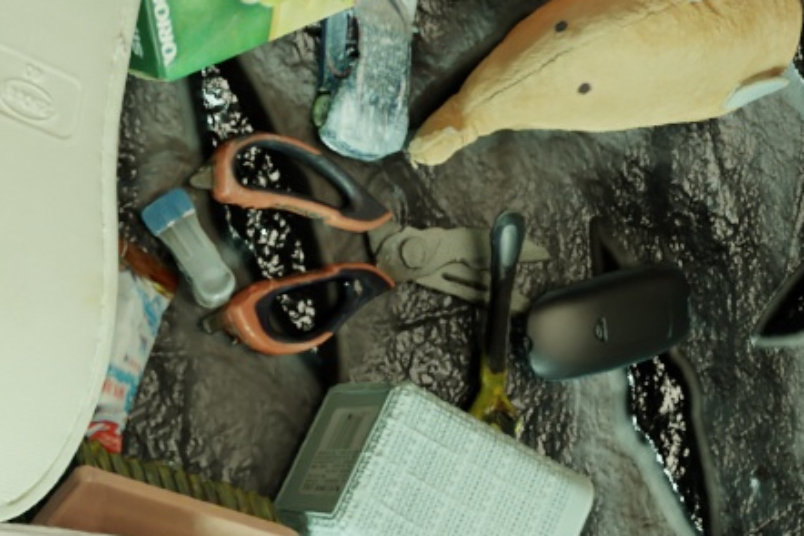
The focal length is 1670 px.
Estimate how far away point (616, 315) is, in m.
0.887
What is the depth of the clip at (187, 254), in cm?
76.4
